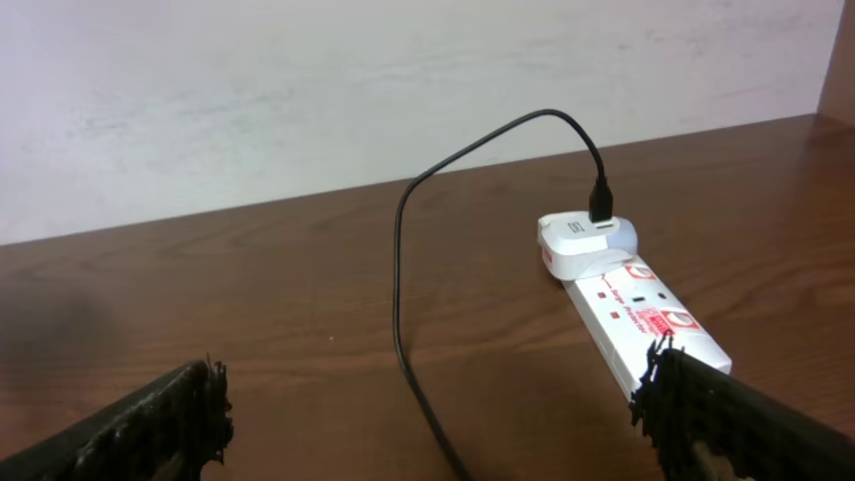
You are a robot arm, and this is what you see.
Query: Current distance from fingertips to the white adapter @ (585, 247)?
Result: Approx. 27.9cm.
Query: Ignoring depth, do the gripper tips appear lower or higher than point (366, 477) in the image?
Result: Higher.
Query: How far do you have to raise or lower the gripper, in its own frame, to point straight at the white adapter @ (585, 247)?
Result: Down: 7.7cm.
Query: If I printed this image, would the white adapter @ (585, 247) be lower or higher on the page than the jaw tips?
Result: Higher.
